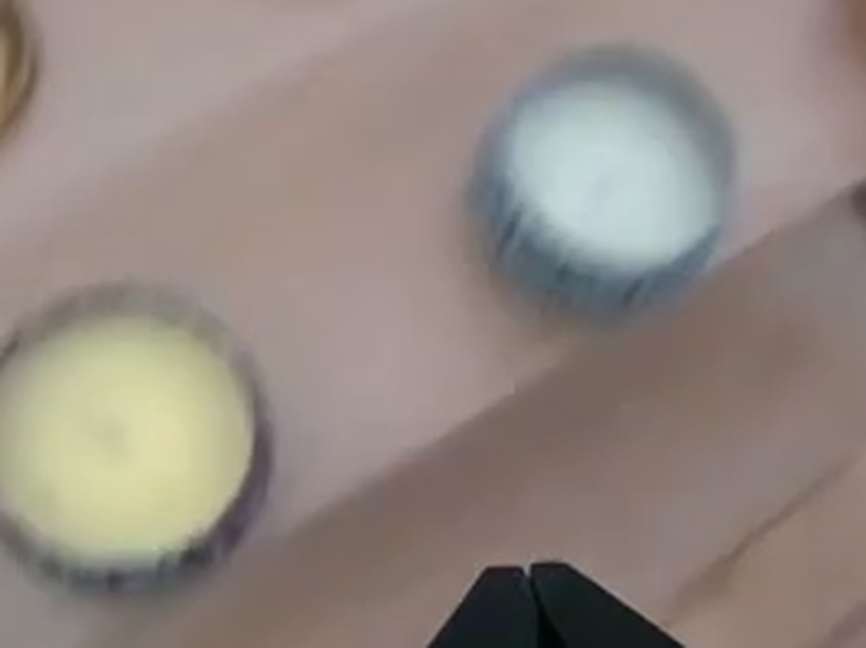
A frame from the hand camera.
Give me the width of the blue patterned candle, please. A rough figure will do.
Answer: ~0.06 meters.
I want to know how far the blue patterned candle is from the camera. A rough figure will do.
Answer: ~0.25 meters.
